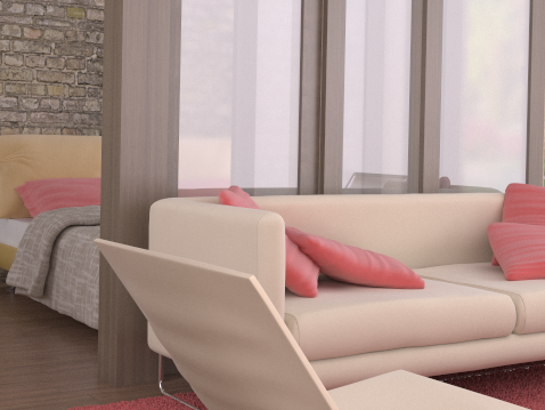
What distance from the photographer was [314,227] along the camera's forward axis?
4202mm

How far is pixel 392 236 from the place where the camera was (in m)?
4.41

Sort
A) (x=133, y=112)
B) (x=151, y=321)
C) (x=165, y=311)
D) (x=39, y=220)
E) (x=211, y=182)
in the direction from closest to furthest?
(x=165, y=311) < (x=151, y=321) < (x=133, y=112) < (x=211, y=182) < (x=39, y=220)

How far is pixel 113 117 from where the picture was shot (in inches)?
160

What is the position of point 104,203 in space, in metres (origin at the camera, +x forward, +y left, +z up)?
(4.14, 0.68, 0.01)

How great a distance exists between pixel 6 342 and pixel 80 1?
2.76 metres

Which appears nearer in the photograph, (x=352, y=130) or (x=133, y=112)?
(x=133, y=112)

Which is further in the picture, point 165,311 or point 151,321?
point 151,321

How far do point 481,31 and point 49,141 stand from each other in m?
3.01

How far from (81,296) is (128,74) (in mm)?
1412

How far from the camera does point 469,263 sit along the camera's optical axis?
15.3ft

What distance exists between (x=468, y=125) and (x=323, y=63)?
86cm

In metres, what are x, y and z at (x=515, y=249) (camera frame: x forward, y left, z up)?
(4.22, -1.02, -0.19)

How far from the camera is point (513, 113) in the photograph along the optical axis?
5.09 meters

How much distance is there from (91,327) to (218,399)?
2.96m

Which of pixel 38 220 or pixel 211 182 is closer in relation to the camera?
pixel 211 182

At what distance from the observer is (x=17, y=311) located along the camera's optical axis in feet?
19.0

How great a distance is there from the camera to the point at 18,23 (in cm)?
663

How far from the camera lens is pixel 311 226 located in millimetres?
4195

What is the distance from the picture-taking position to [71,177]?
6.53 meters

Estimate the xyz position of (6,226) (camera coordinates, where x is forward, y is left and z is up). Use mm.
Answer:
(6344, 1630, -129)

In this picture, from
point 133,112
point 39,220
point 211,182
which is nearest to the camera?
point 133,112

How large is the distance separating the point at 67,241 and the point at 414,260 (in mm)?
1833
